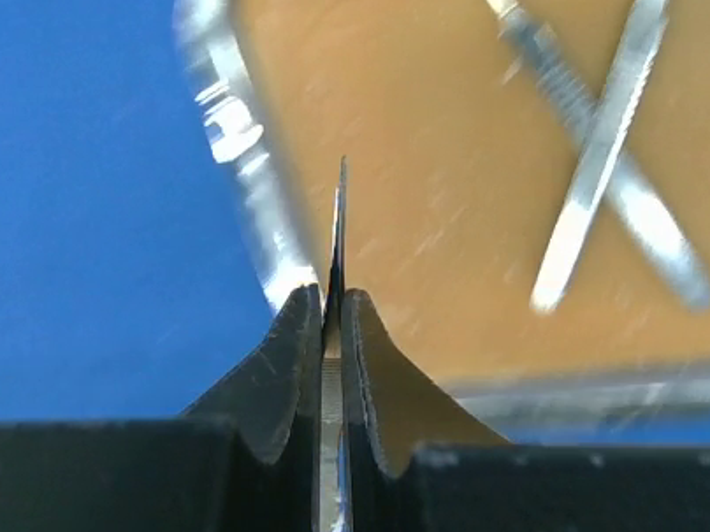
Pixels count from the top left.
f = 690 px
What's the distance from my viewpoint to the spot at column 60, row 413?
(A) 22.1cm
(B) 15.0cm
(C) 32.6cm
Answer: (C) 32.6cm
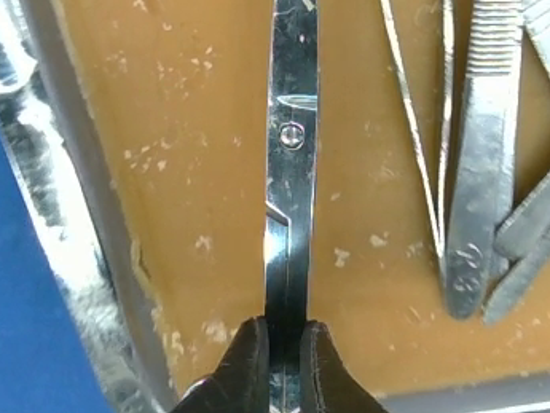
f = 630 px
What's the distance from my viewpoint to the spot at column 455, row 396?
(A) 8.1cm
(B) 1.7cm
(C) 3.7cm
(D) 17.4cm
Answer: (D) 17.4cm
